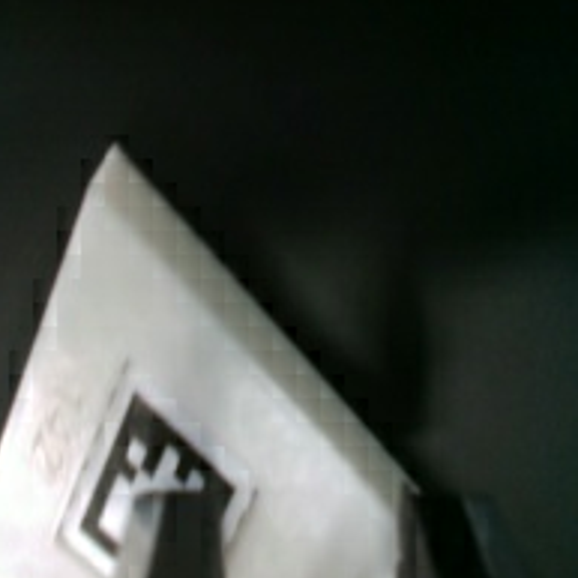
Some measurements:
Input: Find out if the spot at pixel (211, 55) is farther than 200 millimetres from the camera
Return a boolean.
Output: false
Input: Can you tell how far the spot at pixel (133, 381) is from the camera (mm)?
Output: 83
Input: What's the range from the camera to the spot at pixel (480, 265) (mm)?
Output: 91
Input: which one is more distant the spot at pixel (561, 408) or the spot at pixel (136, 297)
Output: spot at pixel (561, 408)
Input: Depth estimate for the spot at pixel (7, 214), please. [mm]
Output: 82
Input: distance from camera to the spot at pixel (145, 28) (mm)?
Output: 77
